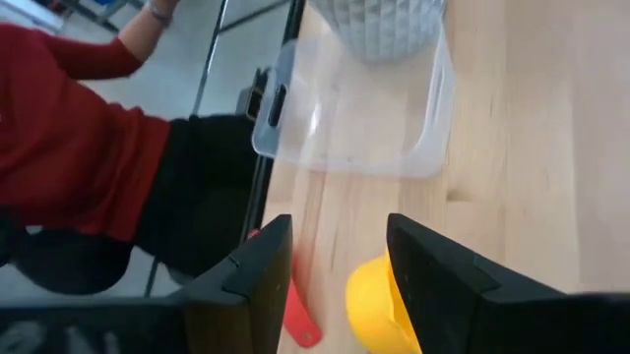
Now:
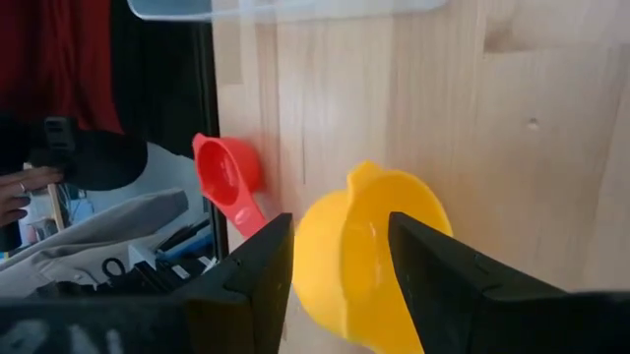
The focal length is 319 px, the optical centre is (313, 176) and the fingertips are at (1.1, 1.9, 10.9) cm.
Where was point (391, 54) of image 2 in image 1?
[398, 197]
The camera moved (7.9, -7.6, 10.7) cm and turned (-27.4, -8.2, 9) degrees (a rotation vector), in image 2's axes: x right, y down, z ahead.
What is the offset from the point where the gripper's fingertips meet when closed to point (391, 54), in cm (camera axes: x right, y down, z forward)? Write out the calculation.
In image 1: (398, 197)
Lens distortion: small
Without the rotation = (398, 197) rotated by (27.4, 8.2, -9) degrees = (451, 13)
Disparity in x = 451 - 391 = 60 px
Pixels from centre = 451 - 313 = 138 px
Depth = (focal length * move right - pixels from centre * move ahead) / disparity = (319 * 7.9 - 138 * 10.7) / 60 = (2520.1 - 1476.6) / 60 = 1043.5 / 60 = 17.4 cm
Right of the camera = (x - centre x) * depth / focal length = (391 - 313) * 17.4 / 319 = 4.3 cm
Down from the camera = (y - centre y) * depth / focal length = (54 - 176) * 17.4 / 319 = -6.7 cm
Offset = (right, down, depth) - fingertips = (4.3, -6.7, 17.4) - (1.1, 1.9, 10.9) = (3.2, -8.6, 6.5) cm
If I closed now, would that point be between the fingertips? no
